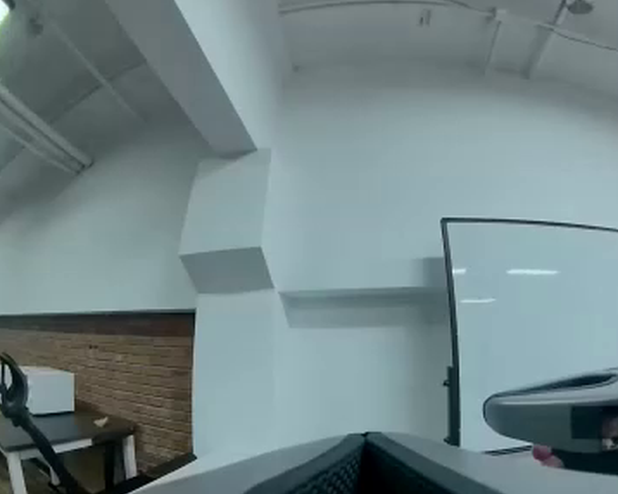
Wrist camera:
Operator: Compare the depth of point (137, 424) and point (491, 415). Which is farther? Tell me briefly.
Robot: Point (137, 424).
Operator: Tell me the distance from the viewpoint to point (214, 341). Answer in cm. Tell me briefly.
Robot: Roughly 111.5 cm from the viewpoint.
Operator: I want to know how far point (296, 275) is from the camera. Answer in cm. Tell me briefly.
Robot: 116.9 cm from the camera.
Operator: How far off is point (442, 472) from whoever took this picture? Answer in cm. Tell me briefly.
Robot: Roughly 4.9 cm.
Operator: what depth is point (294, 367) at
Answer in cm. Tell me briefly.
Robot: 115.2 cm.
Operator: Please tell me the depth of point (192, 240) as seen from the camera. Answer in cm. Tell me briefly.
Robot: 116.6 cm.
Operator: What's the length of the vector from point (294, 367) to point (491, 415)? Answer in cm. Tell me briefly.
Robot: Close to 114.8 cm.
